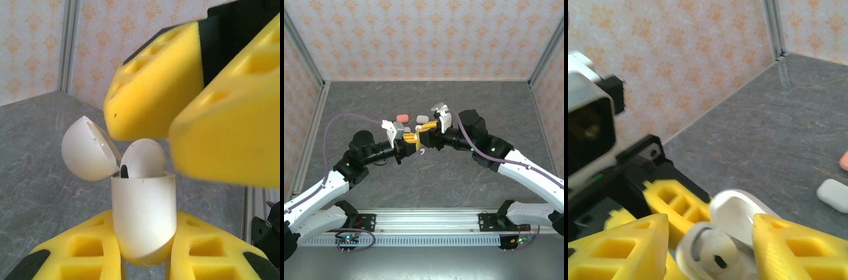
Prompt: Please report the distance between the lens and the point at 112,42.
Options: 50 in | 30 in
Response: 30 in

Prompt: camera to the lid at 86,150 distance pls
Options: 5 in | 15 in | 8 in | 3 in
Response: 3 in

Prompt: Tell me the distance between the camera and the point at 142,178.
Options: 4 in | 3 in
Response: 3 in

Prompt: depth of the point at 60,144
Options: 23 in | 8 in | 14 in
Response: 23 in

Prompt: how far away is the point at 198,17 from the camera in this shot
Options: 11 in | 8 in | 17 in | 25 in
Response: 25 in

